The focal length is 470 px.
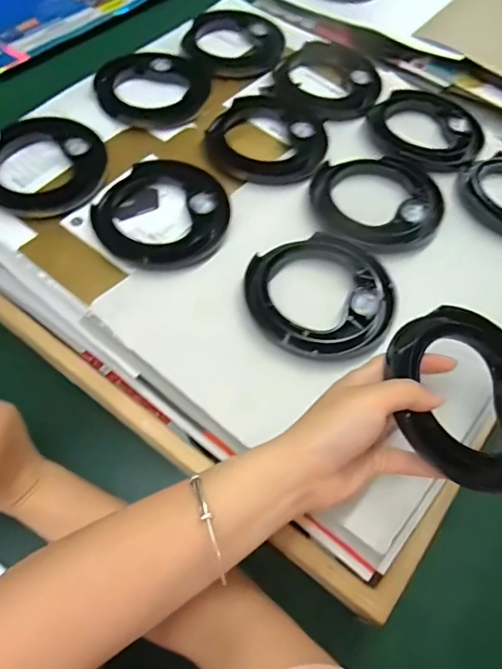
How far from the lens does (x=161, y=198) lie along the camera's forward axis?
48.6 centimetres

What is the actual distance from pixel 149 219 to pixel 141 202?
0.024 meters

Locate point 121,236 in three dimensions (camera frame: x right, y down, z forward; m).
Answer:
(-0.127, -0.094, 0.457)

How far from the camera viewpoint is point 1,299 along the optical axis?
1.550ft

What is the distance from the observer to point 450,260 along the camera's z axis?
471 mm

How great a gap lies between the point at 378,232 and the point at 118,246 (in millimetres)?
253

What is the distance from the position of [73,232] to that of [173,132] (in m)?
0.177

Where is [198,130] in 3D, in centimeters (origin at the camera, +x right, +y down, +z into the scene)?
(-6.1, -22.6, 54.5)

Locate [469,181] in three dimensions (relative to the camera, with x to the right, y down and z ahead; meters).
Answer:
(0.227, -0.158, 0.529)

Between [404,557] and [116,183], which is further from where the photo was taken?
[116,183]

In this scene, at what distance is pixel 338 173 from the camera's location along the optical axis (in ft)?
1.676

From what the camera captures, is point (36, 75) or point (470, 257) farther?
point (36, 75)

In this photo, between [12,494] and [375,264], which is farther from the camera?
[375,264]

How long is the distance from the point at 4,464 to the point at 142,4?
3.033ft

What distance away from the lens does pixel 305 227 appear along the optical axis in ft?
1.552

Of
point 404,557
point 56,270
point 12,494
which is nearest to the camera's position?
point 12,494

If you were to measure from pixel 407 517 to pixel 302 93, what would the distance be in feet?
1.628

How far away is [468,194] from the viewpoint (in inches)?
20.44

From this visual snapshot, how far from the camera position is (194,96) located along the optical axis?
1.883 feet

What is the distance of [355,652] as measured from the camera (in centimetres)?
98.2

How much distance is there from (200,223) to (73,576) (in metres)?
0.335

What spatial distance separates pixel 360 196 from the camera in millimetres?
494

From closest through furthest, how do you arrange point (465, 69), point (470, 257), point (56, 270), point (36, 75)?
1. point (56, 270)
2. point (470, 257)
3. point (465, 69)
4. point (36, 75)
